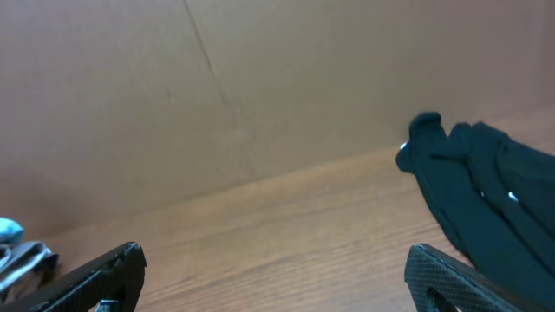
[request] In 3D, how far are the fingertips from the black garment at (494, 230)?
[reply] 34.4 centimeters
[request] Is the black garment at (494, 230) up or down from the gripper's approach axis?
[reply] down
